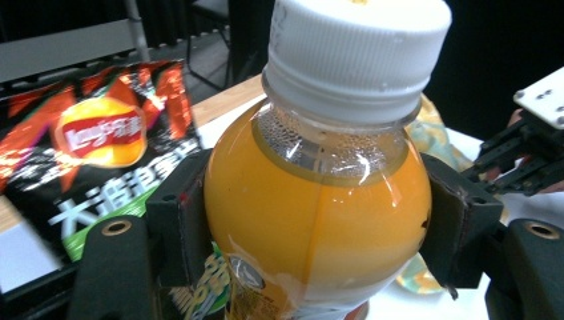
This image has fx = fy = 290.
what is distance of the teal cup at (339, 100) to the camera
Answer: The camera can't see the teal cup from here.
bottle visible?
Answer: Yes.
